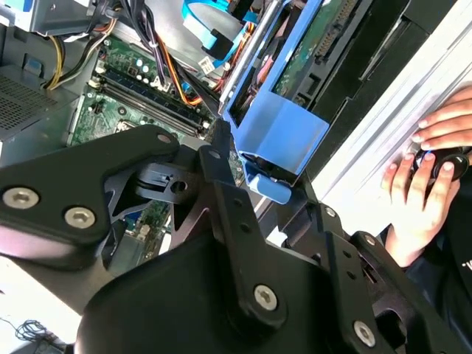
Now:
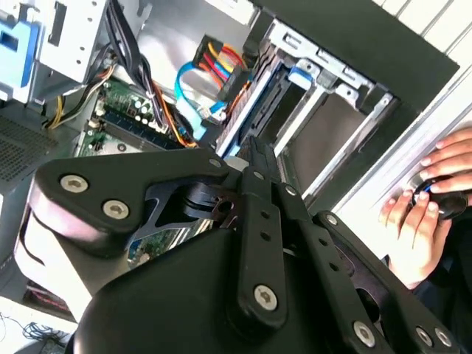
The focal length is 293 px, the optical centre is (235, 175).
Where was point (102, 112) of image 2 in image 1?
[103, 70]
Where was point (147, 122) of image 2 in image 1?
[149, 81]
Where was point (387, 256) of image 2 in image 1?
[390, 225]
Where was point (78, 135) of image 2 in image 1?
[77, 98]
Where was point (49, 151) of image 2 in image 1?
[48, 108]
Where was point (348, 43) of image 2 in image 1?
out of view
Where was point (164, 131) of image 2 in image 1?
[166, 89]
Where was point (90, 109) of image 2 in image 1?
[90, 69]
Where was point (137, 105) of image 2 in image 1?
[138, 64]
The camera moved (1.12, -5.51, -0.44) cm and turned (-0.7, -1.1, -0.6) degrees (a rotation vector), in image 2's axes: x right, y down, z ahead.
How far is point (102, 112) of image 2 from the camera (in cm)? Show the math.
Match in image 1: (103, 70)
Lens distortion: small
Without the rotation = (103, 70) rotated by (0.7, 1.1, 0.6) degrees = (110, 65)
Shift in y = 65 - 112 = -47 px
Pixels from centre = 65 - 175 = -110 px
Depth = (focal length * move down - pixels from centre * move ahead) / shift = (293 * (-5.51) - (-110) * (-0.44)) / (-47) = (-1614.43 - 48.4) / (-47) = -1662.83 / (-47) = 35.4 cm
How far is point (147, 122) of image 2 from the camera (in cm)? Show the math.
Match in image 1: (149, 81)
Lens distortion: small
Without the rotation = (149, 81) rotated by (0.7, 1.1, 0.6) degrees = (156, 77)
Shift in y = 77 - 122 = -45 px
Pixels from centre = 77 - 175 = -98 px
Depth = (focal length * move down - pixels from centre * move ahead) / shift = (293 * (-5.51) - (-98) * (-0.44)) / (-45) = (-1614.43 - 43.12) / (-45) = -1657.55 / (-45) = 36.8 cm
